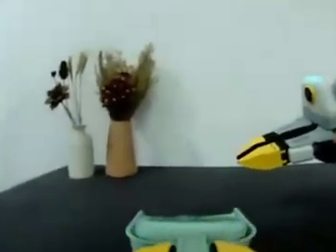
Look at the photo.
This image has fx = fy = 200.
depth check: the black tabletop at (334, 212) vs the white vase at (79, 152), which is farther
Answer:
The white vase
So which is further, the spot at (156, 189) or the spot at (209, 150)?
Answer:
The spot at (209, 150)
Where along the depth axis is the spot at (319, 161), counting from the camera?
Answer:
58 cm
